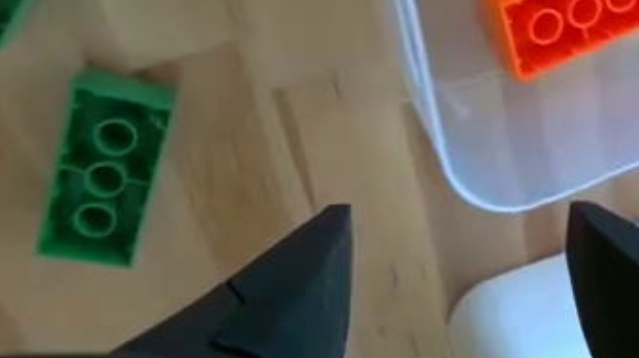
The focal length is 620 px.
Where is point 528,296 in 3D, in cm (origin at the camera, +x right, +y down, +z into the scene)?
(9.4, 5.3, 27.0)

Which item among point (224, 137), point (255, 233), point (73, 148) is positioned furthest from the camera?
point (255, 233)

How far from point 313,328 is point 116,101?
0.15 m

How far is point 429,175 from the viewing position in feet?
0.86

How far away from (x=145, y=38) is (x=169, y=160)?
47 millimetres

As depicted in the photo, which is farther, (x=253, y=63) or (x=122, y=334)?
(x=122, y=334)

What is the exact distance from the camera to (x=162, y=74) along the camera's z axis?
227mm

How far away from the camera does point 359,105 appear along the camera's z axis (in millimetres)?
244

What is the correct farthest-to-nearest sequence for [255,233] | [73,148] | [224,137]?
[255,233] → [224,137] → [73,148]

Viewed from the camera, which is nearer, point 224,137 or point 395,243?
point 224,137

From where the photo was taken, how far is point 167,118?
0.699 feet

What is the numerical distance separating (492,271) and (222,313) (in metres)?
0.24

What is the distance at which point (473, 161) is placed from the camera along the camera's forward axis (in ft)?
0.86

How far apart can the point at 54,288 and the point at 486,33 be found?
0.20 m

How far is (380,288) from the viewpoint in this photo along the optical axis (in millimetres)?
286

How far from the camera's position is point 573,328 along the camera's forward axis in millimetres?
245

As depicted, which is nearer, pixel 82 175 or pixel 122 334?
pixel 82 175

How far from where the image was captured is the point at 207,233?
0.26 m

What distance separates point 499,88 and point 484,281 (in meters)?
0.10

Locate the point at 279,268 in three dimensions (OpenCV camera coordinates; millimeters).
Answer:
(-5, 11, 81)

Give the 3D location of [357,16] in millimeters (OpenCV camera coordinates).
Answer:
(15, -62, 227)

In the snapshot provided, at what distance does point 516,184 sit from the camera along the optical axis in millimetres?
273

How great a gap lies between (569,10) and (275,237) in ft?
0.49
